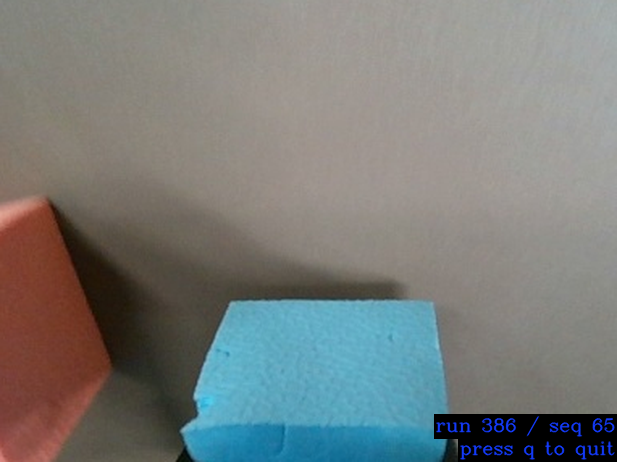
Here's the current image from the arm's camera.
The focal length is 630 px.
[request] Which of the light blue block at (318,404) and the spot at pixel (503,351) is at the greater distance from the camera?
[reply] The spot at pixel (503,351).
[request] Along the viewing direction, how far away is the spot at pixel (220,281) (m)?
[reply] 0.194 meters.
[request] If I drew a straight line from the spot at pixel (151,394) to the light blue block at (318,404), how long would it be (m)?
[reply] 0.096 meters.
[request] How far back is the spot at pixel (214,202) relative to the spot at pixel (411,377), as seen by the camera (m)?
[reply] 0.047 meters.
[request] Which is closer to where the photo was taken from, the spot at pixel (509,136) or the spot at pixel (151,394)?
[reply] The spot at pixel (509,136).
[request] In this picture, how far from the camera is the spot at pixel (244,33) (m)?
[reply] 0.170 meters.
